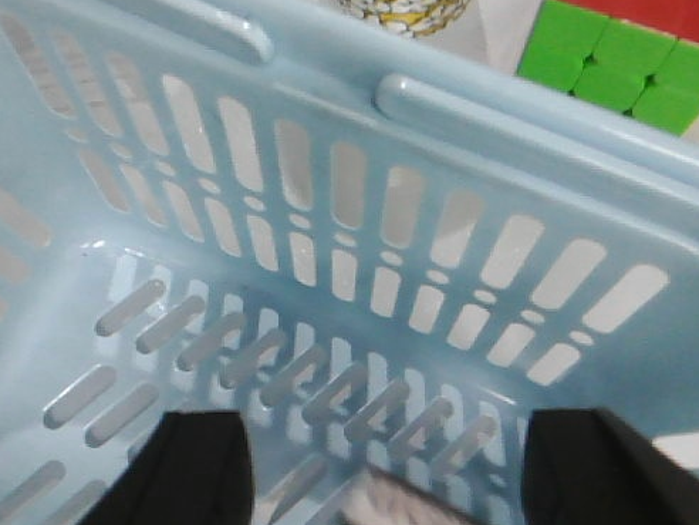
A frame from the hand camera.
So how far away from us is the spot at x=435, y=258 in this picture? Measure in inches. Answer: The camera is 9.8 in from the spot at x=435, y=258.
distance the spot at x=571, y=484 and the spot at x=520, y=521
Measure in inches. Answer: Around 9.4 in, point to point.
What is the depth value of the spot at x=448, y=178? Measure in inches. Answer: Around 7.8 in.
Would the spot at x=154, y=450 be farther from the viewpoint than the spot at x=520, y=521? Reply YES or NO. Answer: NO.
